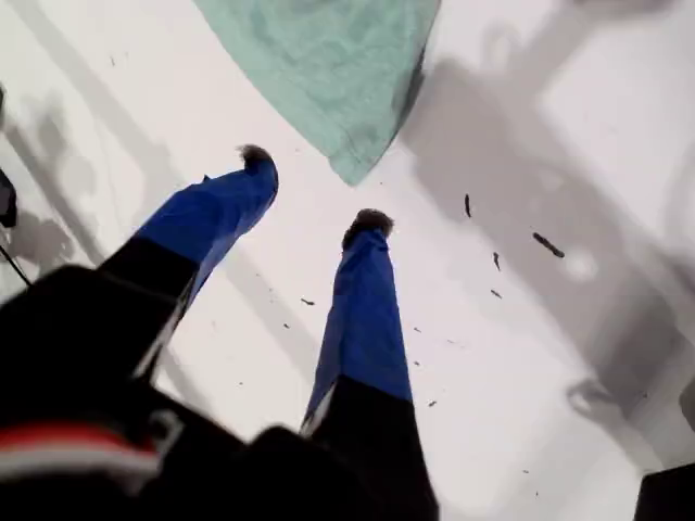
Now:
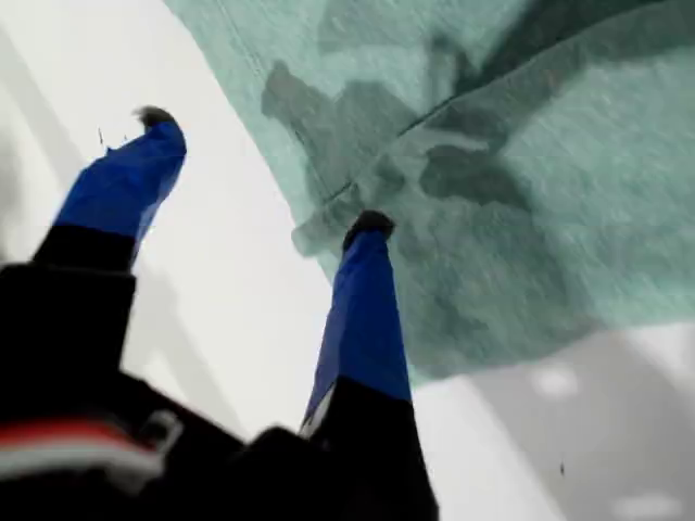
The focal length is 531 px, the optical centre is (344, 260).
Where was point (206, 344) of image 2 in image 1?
[194, 166]
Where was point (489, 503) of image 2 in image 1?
[371, 175]
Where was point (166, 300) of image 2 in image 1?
[164, 144]
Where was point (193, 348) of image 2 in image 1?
[186, 177]
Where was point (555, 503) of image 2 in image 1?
[402, 146]
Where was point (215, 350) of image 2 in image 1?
[200, 168]
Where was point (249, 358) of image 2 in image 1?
[221, 160]
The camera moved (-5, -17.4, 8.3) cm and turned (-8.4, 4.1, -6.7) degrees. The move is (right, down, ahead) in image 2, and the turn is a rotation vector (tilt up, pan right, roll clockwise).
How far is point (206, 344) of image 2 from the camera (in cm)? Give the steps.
Match in image 1: (194, 166)
Lens distortion: small
With the camera's turn undone = (194, 166) rotated by (8.4, -4.1, 6.7) degrees = (163, 59)
Disparity in y = 59 - 344 = -285 px
Pixels from centre = 59 - 260 = -201 px
Depth = (focal length × move down - pixels from centre × move ahead) / disparity = (531 × (-17.4) - (-201) × 8.3) / (-285) = (-9239.4 - (-1668.3)) / (-285) = -7571.1 / (-285) = 26.6 cm
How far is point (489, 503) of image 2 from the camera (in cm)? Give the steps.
Match in image 1: (371, 175)
Lens distortion: small
With the camera's turn undone = (371, 175) rotated by (8.4, -4.1, 6.7) degrees = (348, 95)
Disparity in y = 95 - 503 = -408 px
Pixels from centre = 95 - 260 = -165 px
Depth = (focal length × move down - pixels from centre × move ahead) / disparity = (531 × (-17.4) - (-165) × 8.3) / (-408) = (-9239.4 - (-1369.5)) / (-408) = -7869.9 / (-408) = 19.3 cm
